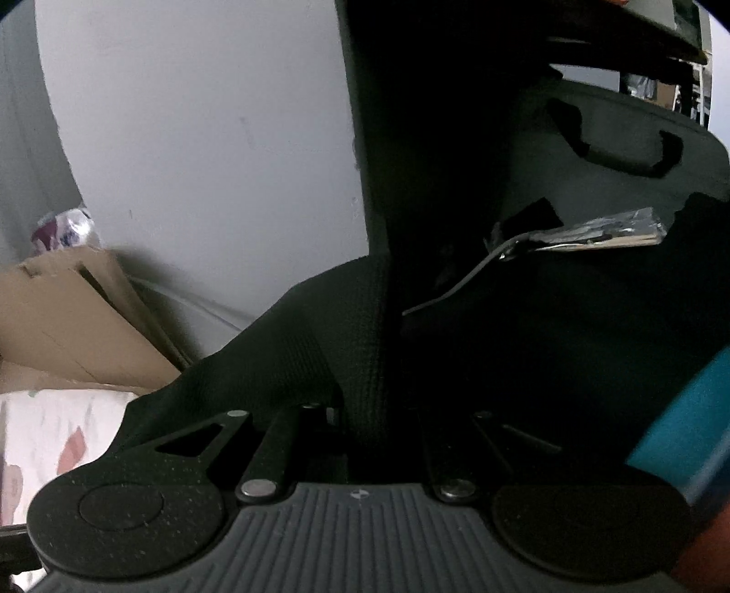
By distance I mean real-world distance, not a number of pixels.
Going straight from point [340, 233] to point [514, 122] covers 10.4 inches.
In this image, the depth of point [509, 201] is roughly 13.9 inches.
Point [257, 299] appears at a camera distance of 10.3 inches.
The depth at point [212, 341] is 11.8 inches.
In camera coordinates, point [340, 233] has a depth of 8.8 inches.
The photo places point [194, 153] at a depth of 7.3 inches.
